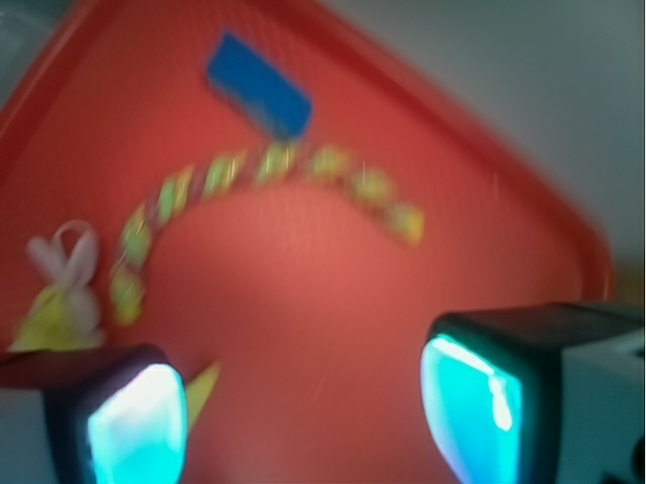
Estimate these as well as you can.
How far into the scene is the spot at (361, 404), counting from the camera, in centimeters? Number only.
21.2

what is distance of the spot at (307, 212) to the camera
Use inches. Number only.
8.2

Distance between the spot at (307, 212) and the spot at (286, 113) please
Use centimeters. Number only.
6.3

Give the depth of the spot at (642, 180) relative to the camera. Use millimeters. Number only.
232

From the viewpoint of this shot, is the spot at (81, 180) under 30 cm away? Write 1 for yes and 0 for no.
1

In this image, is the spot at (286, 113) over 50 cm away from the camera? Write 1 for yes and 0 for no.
0

